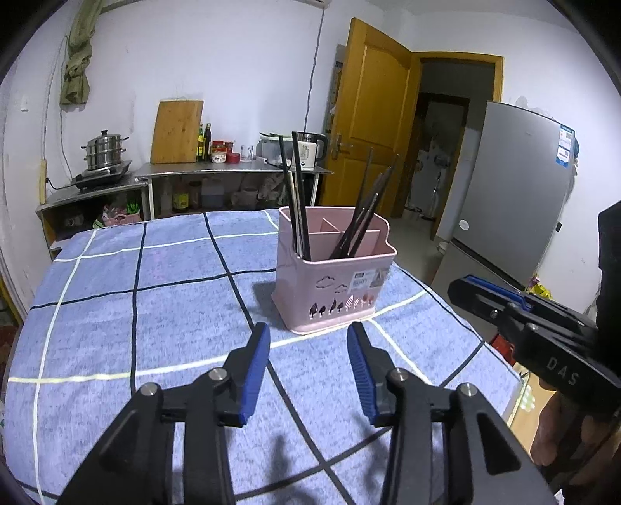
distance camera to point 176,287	1.1 feet
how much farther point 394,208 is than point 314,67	5.7 feet
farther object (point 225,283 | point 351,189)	point 351,189
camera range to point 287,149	4.7 feet
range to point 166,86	3.3 feet
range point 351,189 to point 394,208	5.4 feet
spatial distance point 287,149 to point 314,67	2.6 feet
